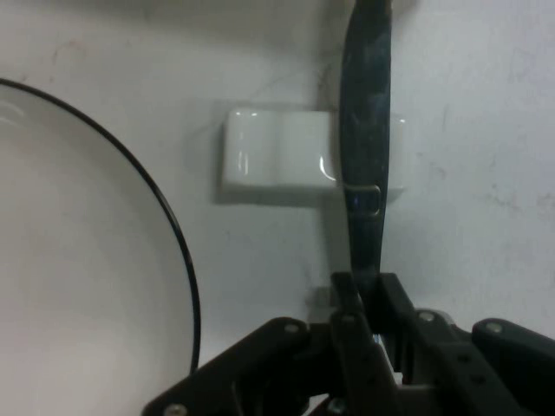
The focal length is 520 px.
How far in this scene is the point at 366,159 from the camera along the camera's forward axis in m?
0.189

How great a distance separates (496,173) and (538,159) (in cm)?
1.8

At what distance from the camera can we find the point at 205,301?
20.6cm

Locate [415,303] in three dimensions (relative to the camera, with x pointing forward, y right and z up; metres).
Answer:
(0.208, 0.054, -0.038)

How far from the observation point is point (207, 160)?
0.211m

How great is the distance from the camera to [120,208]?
20.6 centimetres

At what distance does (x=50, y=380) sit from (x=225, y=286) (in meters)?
0.074

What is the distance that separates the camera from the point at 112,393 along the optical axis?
20.0cm

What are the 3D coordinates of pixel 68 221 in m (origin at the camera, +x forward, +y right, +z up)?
(0.206, -0.082, -0.005)

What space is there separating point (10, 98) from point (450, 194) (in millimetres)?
171

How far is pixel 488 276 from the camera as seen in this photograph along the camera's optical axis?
209mm

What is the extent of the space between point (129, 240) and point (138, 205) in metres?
0.014

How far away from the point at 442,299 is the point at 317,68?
0.347 ft

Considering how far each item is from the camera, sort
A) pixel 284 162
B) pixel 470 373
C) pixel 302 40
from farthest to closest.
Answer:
1. pixel 302 40
2. pixel 284 162
3. pixel 470 373

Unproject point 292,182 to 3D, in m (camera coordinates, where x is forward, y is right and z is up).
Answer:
(0.196, 0.005, 0.009)

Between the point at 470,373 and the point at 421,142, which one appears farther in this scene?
the point at 421,142

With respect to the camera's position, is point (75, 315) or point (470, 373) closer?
point (470, 373)

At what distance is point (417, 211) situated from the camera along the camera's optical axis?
0.211 metres

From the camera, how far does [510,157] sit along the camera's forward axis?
214 mm

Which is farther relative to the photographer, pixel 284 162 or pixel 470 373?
pixel 284 162

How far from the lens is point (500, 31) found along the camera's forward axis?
219 mm

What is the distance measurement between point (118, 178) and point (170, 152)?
0.075ft

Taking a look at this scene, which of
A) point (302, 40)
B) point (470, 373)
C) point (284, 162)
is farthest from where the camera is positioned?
point (302, 40)
